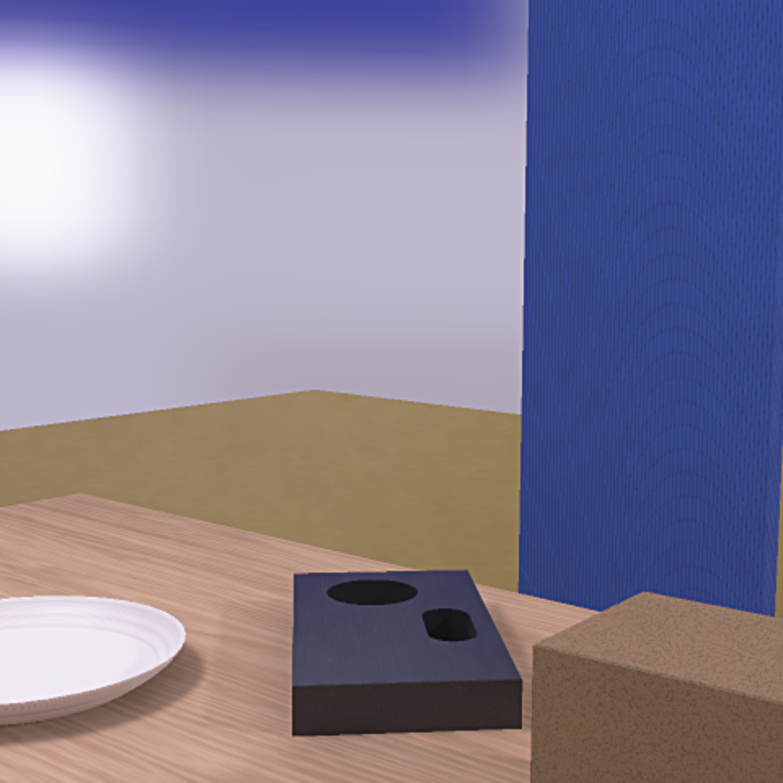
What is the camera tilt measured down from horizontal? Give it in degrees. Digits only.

7

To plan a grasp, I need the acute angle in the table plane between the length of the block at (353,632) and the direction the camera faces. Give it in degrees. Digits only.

4

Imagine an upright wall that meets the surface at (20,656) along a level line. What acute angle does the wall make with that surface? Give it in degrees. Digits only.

90

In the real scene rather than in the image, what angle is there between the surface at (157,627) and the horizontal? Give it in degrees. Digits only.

44

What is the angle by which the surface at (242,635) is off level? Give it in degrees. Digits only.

0

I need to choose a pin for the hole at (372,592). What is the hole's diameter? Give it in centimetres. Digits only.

5.4

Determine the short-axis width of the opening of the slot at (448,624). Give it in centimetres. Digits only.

2.6

